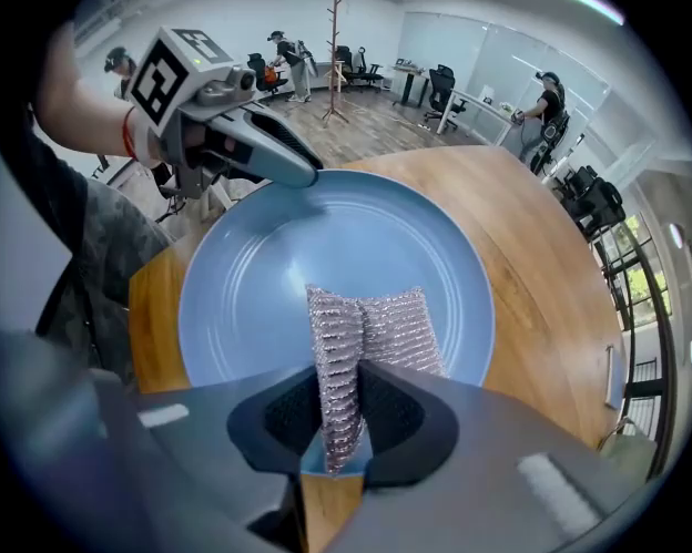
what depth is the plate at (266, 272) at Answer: The plate at (266, 272) sits about 5.7 inches away.
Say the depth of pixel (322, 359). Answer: 3.3 inches or so.
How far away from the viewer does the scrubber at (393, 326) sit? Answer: Depth: 4.7 inches.
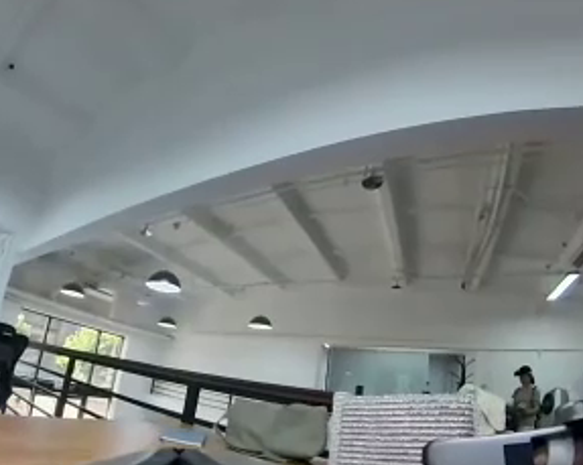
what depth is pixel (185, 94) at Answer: Pixel (185, 94) sits about 97.3 inches away.
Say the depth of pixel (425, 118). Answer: 57.1 inches or so.
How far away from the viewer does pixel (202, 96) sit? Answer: Depth: 92.1 inches.
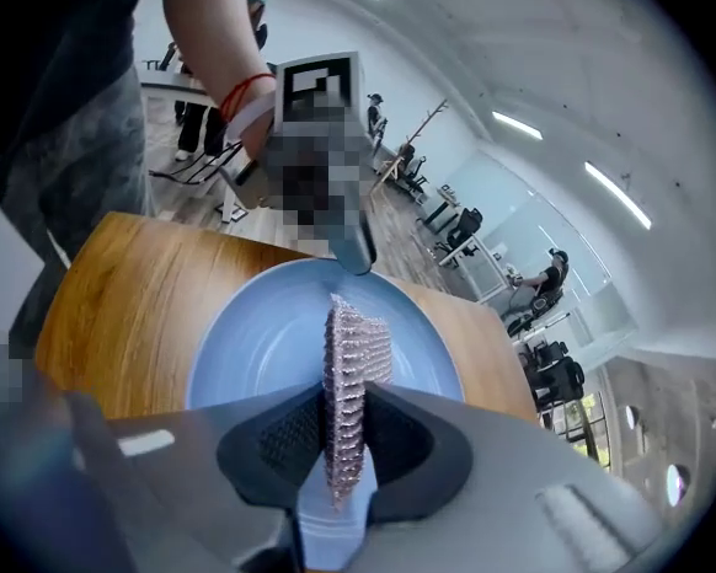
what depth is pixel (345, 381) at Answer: Pixel (345, 381) sits about 3.4 inches away.
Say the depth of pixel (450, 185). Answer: 166.3 inches or so.
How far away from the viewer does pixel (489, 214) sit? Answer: Depth: 135.0 inches.
